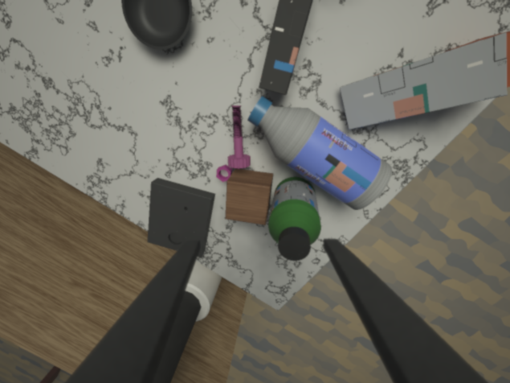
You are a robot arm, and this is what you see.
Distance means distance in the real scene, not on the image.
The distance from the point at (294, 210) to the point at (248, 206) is 7 cm.
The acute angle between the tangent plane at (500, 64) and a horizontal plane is 25 deg.
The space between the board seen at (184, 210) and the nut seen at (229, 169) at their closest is 3 cm.
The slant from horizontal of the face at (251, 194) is 0 deg.
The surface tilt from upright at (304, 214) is 32 deg.
